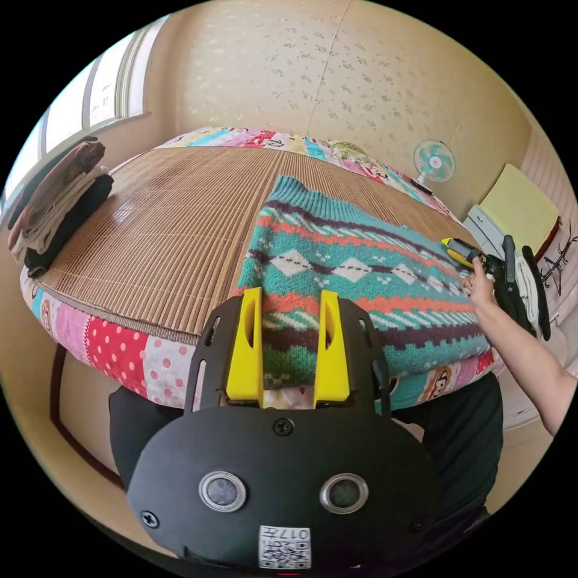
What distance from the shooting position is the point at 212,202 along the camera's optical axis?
0.32m

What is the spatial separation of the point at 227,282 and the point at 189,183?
0.39m

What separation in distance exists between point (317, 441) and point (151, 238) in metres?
0.36

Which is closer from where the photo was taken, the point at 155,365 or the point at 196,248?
the point at 155,365

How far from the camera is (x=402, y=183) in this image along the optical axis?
3.177ft

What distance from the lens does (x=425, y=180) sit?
1.10 metres

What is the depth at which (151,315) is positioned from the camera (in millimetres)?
168

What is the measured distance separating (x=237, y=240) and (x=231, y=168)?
0.41m

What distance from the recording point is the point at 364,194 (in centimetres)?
54.6

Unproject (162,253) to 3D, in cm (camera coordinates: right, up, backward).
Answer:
(-20.7, 6.6, -22.3)

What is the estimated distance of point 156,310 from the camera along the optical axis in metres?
0.17

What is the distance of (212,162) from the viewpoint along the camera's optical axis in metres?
0.49

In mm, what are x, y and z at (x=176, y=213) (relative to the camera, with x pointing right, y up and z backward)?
(-241, 170, -286)

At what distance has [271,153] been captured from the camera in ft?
2.07

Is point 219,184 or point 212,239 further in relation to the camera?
point 219,184

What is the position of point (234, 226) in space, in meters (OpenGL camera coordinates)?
(-0.102, 0.122, -0.284)

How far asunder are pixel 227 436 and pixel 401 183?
151.6 centimetres

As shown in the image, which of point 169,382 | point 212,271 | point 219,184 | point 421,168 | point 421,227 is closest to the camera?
point 169,382

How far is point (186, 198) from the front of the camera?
0.32 m

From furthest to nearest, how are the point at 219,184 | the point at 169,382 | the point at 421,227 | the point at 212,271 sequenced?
the point at 421,227, the point at 219,184, the point at 212,271, the point at 169,382

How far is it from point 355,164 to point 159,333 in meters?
1.31

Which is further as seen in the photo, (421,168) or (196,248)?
(421,168)

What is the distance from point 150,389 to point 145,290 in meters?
0.13
